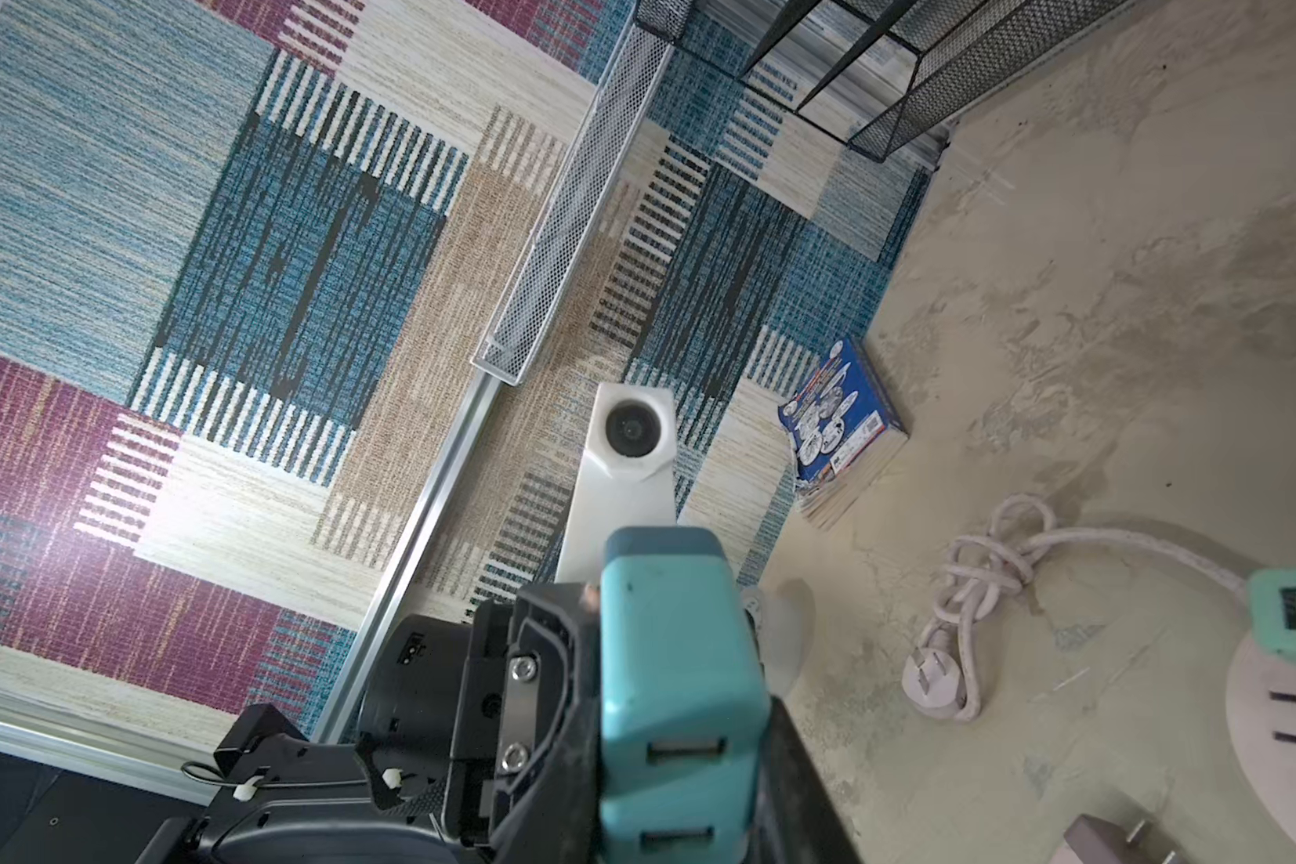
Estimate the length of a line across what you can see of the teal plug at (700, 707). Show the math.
Real size ~ 2.6 cm
Edges: (600, 706), (771, 708)
Apparent size = sqrt((771 - 600)**2 + (708 - 706)**2) = 171 px
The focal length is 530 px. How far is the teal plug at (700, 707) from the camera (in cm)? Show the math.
Depth = focal length * real size / apparent size = 530 * 2.6 / 171 = 8.1 cm
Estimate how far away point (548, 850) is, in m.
0.06
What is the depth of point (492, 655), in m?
0.18
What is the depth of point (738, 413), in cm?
70.2
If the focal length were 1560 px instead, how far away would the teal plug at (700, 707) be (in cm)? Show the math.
Depth = focal length * real size / apparent size = 1560 * 2.6 / 171 = 23.7 cm
